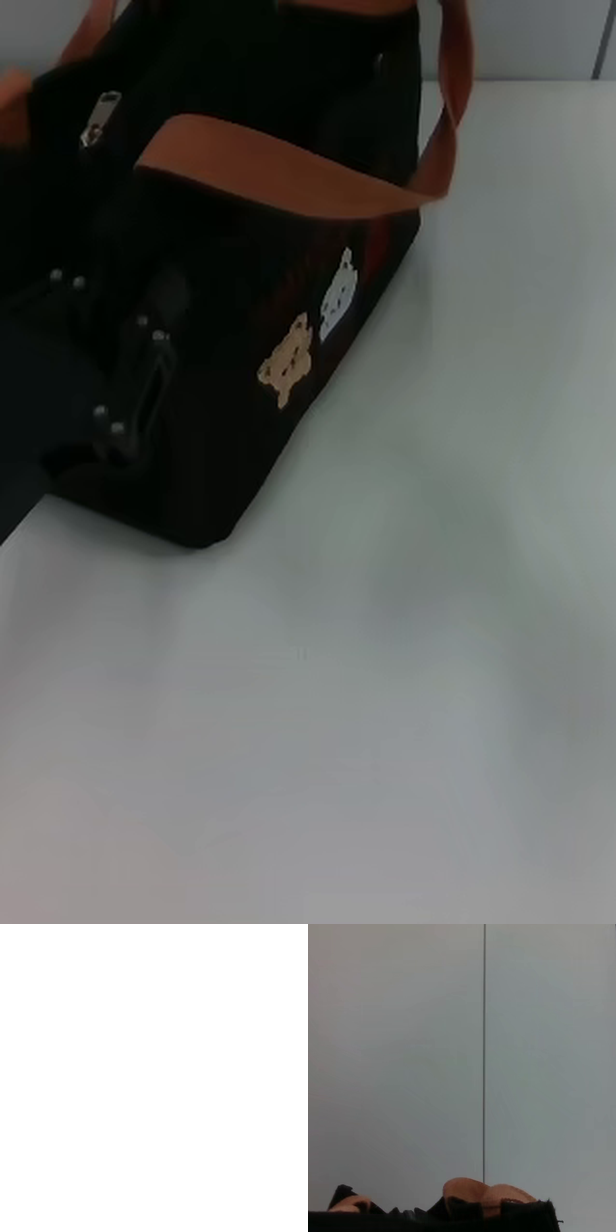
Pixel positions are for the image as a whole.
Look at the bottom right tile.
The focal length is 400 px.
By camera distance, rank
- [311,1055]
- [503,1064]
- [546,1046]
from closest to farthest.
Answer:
[311,1055] → [503,1064] → [546,1046]

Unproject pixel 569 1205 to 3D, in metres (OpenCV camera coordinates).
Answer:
(0.181, 0.216, 0.700)

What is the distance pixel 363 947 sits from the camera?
0.513 metres

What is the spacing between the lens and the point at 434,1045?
1.849 ft

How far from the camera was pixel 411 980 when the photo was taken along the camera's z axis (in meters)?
0.555

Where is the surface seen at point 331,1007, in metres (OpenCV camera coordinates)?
(-0.154, -0.083, 0.473)

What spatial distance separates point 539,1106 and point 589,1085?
15.8 cm

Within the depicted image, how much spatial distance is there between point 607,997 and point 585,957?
3.90 inches

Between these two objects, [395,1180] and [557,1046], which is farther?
[557,1046]

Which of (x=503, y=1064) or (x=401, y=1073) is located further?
(x=503, y=1064)

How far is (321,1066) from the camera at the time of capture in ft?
1.491

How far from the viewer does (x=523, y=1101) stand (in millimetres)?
665

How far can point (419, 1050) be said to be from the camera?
54.5cm

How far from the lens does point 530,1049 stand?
697mm

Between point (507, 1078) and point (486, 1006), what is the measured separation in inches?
4.68

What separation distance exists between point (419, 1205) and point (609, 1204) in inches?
17.00

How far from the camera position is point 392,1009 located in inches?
20.74
